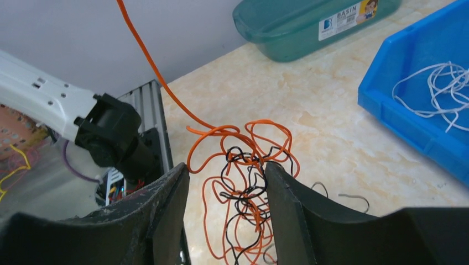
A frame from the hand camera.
The distance separating the blue bin at pixel (430,43) from the fingertips is 0.331 m.
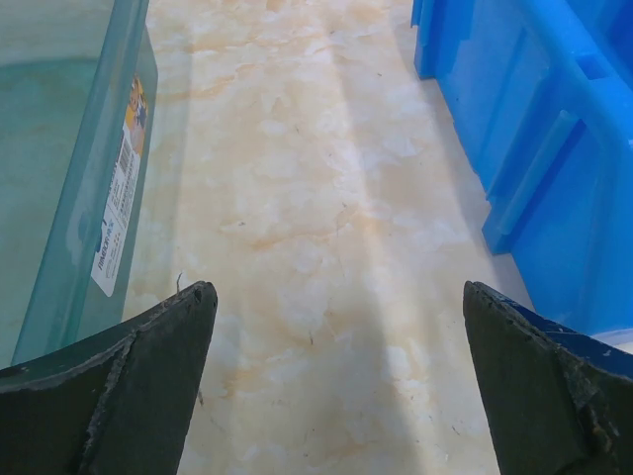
The distance separating the blue bin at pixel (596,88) from the fingertips is 0.102 m.
